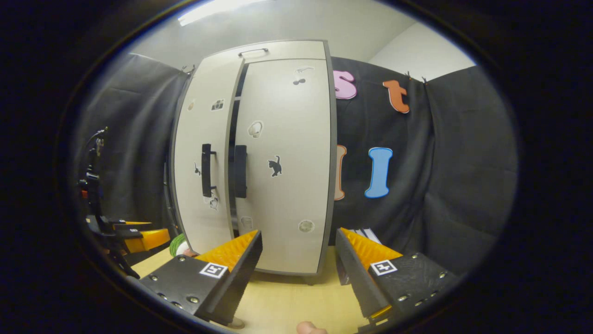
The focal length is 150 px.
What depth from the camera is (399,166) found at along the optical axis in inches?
27.52

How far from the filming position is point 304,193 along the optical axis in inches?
15.43

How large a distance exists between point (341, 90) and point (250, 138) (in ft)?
1.976

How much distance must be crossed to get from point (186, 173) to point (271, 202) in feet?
0.916

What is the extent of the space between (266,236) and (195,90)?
1.916ft

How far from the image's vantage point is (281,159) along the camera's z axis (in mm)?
387

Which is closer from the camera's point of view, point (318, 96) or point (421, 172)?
point (318, 96)

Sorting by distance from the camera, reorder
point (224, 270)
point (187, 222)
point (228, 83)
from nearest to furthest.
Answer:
point (224, 270) → point (228, 83) → point (187, 222)

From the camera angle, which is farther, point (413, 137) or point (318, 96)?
point (413, 137)

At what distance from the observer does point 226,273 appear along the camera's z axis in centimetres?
6.4

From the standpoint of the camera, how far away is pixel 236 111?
38.6cm

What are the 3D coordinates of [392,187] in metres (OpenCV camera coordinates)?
(0.546, 0.109, 0.727)

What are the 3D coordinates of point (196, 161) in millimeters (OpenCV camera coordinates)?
(-282, -28, 343)

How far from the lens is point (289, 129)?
1.243 ft

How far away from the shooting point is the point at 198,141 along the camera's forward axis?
33.6 centimetres

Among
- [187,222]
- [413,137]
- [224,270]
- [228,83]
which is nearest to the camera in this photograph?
[224,270]

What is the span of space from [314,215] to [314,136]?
0.803 ft

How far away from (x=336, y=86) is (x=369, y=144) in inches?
15.72

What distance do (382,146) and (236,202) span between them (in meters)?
0.745

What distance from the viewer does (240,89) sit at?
14.94 inches

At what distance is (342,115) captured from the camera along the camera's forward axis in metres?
0.690

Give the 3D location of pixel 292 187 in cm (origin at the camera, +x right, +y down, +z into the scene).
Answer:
(-1.4, 5.2, 39.3)

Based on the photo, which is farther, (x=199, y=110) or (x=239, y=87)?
(x=239, y=87)
